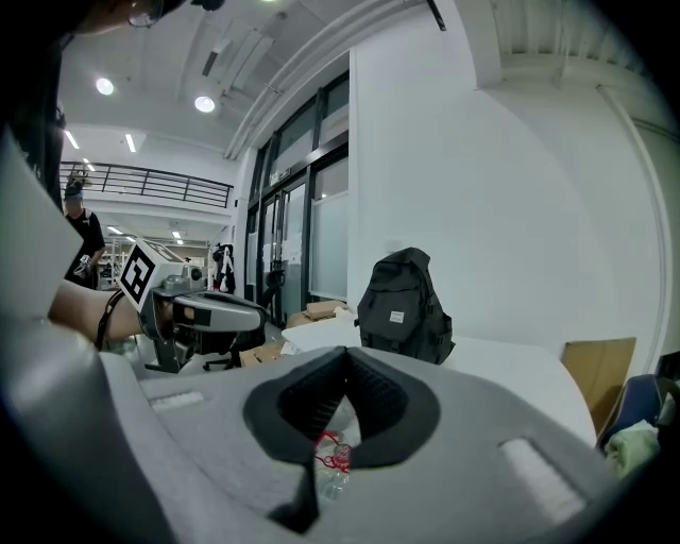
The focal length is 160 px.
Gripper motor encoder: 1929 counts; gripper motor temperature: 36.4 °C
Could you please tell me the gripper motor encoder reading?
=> The gripper motor encoder reads 1929 counts.
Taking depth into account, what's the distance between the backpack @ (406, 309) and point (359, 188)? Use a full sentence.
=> Between the backpack @ (406, 309) and point (359, 188), the distance is 1071 mm.
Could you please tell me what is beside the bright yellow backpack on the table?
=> The backpack is actually black, not yellow.
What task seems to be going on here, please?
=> Someone seems to be using hand-held grippers to handle a clear item with red markings.
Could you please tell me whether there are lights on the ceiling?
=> Yes, there are lights on the ceiling.
